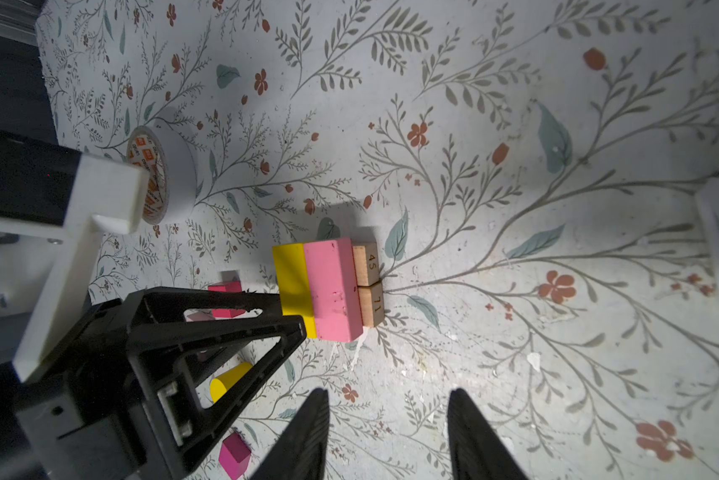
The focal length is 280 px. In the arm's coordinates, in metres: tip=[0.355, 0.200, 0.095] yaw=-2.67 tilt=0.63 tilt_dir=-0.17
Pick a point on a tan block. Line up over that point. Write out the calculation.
Tan block: at (371, 295)
Where the gripper would land: (458, 318)
Error right in the picture ~ -0.051 m
Error up in the picture ~ 0.009 m
Picture right, in the arm's axes = (cos(yaw), sin(yaw)) = (cos(-2.67), sin(-2.67)) = (-0.891, -0.454)
Picture up, in the arm's axes = (-sin(yaw), cos(yaw)) = (0.454, -0.891)
Move = error right * picture right + error up * picture up = -0.051 * (-0.891, -0.454) + 0.009 * (0.454, -0.891) = (0.050, 0.015) m
Target = tip + move = (0.355, 0.200) + (0.050, 0.015) = (0.405, 0.215) m
Distance to move = sqrt(0.050**2 + 0.015**2) = 0.052 m
Already lined up (within 0.02 m)? 0.052 >= 0.02, so no
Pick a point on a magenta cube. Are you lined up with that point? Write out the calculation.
Magenta cube: at (233, 456)
Where the gripper would land: (458, 318)
Error right in the picture ~ -0.227 m
Error up in the picture ~ -0.175 m
Picture right, in the arm's axes = (cos(yaw), sin(yaw)) = (cos(-2.67), sin(-2.67)) = (-0.891, -0.454)
Picture up, in the arm's axes = (-sin(yaw), cos(yaw)) = (0.454, -0.891)
Move = error right * picture right + error up * picture up = -0.227 * (-0.891, -0.454) + (-0.175) * (0.454, -0.891) = (0.123, 0.259) m
Target = tip + move = (0.355, 0.200) + (0.123, 0.259) = (0.478, 0.459) m
Distance to move = sqrt(0.123**2 + 0.259**2) = 0.287 m
Lined up (within 0.02 m)? 0.287 >= 0.02, so no
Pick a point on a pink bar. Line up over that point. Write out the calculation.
Pink bar: at (329, 254)
Where the gripper would land: (458, 318)
Error right in the picture ~ -0.071 m
Error up in the picture ~ 0.035 m
Picture right, in the arm's axes = (cos(yaw), sin(yaw)) = (cos(-2.67), sin(-2.67)) = (-0.891, -0.454)
Picture up, in the arm's axes = (-sin(yaw), cos(yaw)) = (0.454, -0.891)
Move = error right * picture right + error up * picture up = -0.071 * (-0.891, -0.454) + 0.035 * (0.454, -0.891) = (0.079, 0.001) m
Target = tip + move = (0.355, 0.200) + (0.079, 0.001) = (0.434, 0.201) m
Distance to move = sqrt(0.079**2 + 0.001**2) = 0.079 m
Already lined up (within 0.02 m)? 0.079 >= 0.02, so no
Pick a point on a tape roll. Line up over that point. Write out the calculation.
Tape roll: at (158, 147)
Where the gripper would land: (458, 318)
Error right in the picture ~ -0.275 m
Error up in the picture ~ 0.116 m
Picture right, in the arm's axes = (cos(yaw), sin(yaw)) = (cos(-2.67), sin(-2.67)) = (-0.891, -0.454)
Picture up, in the arm's axes = (-sin(yaw), cos(yaw)) = (0.454, -0.891)
Move = error right * picture right + error up * picture up = -0.275 * (-0.891, -0.454) + 0.116 * (0.454, -0.891) = (0.298, 0.021) m
Target = tip + move = (0.355, 0.200) + (0.298, 0.021) = (0.653, 0.221) m
Distance to move = sqrt(0.298**2 + 0.021**2) = 0.299 m
Already lined up (within 0.02 m)? 0.299 >= 0.02, so no
